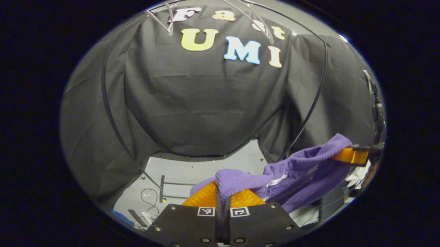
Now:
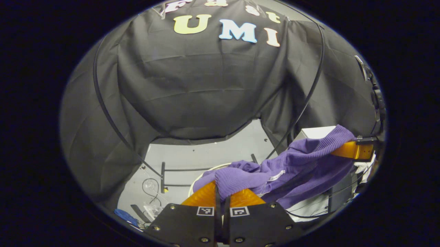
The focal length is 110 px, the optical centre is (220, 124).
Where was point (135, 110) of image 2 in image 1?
[139, 124]
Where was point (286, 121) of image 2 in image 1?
[282, 142]
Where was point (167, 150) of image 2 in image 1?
[167, 164]
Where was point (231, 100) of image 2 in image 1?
[231, 121]
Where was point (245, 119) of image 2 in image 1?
[243, 139]
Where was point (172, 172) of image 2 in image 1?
[171, 184]
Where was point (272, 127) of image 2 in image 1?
[268, 148]
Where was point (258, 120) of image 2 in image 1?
[256, 140]
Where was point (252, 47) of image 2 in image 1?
[255, 69]
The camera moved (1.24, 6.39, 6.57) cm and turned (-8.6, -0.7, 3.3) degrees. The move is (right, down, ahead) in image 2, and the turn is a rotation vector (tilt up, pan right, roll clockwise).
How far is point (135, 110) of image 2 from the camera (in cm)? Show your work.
In image 1: (139, 124)
Lens distortion: too large to triangulate
Depth ≈ 80.5 cm
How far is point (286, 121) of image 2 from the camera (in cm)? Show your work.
In image 1: (282, 142)
Lens distortion: too large to triangulate
Depth ≈ 113.7 cm
